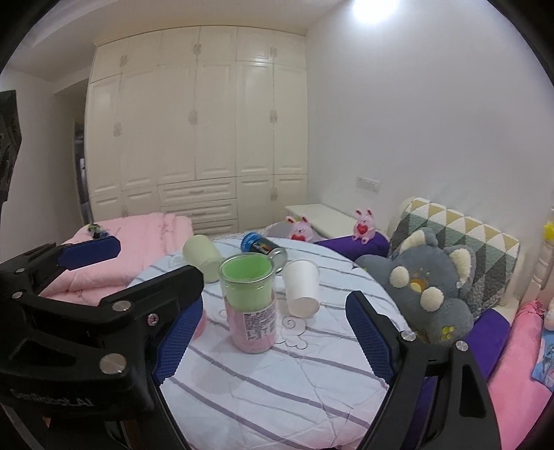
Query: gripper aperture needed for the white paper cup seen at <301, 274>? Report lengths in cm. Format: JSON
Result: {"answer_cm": 5.7}
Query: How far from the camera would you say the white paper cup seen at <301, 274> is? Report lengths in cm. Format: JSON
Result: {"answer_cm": 36.3}
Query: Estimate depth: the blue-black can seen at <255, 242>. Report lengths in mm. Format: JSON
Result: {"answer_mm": 495}
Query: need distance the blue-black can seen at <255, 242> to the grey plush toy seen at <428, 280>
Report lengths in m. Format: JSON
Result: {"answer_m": 0.658}
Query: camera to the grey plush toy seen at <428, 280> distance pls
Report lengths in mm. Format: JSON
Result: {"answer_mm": 638}
